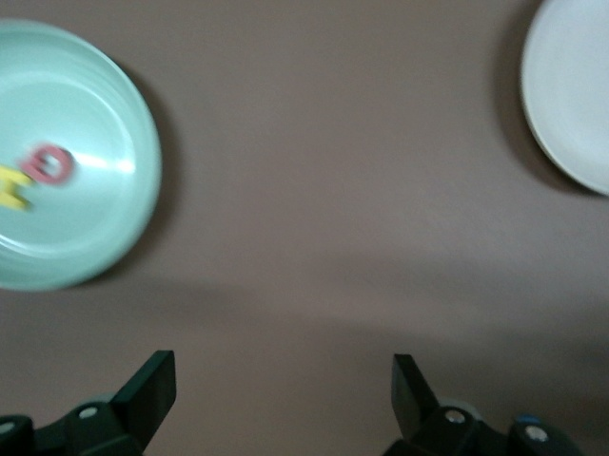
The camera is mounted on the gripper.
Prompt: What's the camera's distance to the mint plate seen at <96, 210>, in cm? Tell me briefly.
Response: Roughly 29.8 centimeters from the viewpoint.

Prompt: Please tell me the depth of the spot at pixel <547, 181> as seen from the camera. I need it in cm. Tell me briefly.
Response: 32.4 centimeters from the camera.

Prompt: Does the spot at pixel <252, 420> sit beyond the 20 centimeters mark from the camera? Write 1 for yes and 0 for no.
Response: 1

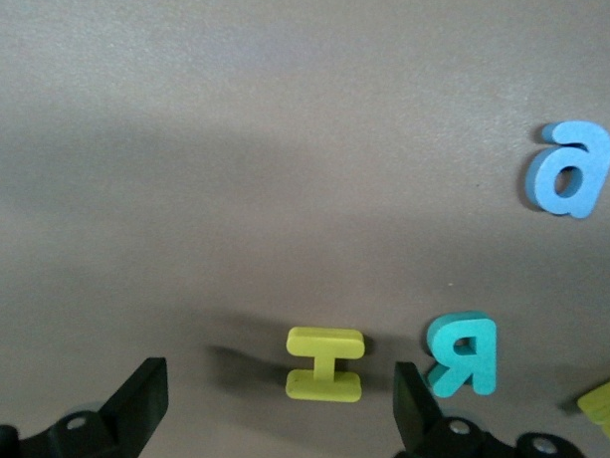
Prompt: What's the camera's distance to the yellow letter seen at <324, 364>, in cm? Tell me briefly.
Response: Roughly 15.8 centimeters from the viewpoint.

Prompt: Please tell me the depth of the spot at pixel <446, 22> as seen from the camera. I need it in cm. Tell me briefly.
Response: 13.4 centimeters from the camera.

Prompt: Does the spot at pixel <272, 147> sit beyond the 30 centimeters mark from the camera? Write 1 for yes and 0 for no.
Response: 0

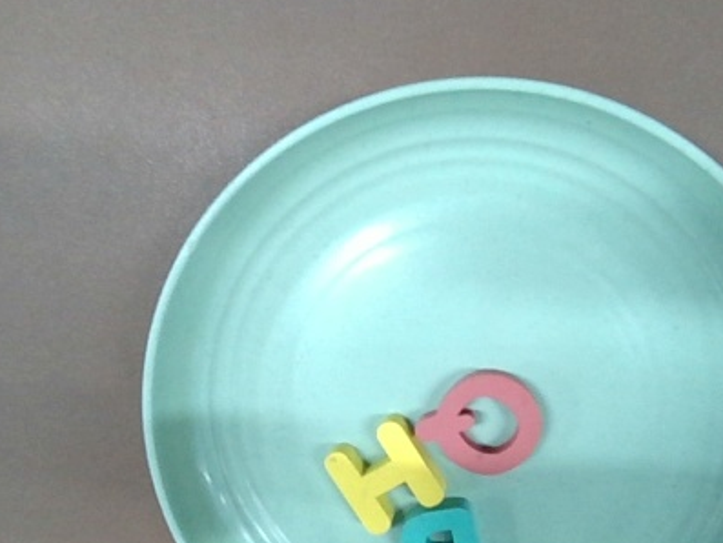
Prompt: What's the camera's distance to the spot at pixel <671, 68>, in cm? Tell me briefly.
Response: Roughly 21.0 centimeters from the viewpoint.

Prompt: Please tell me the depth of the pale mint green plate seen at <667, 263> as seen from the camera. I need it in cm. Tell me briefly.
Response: 20.3 centimeters from the camera.

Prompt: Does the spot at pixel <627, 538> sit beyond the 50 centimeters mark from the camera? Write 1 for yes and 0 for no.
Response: 0

